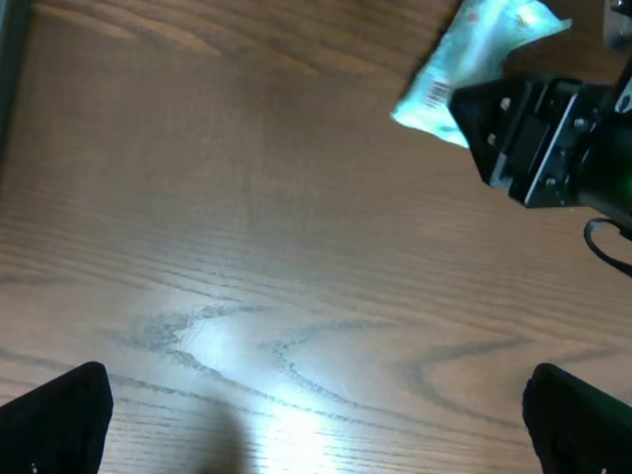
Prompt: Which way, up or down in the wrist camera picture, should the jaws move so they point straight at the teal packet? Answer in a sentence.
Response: Go up.

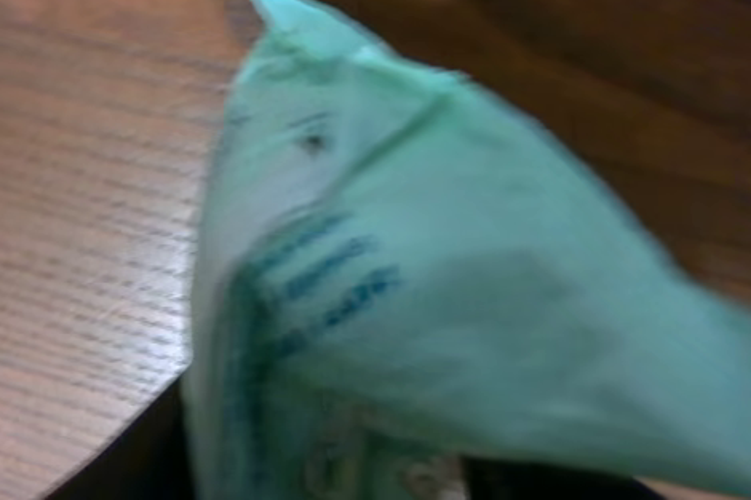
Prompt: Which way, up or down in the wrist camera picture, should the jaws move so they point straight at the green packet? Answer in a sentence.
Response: Go up.

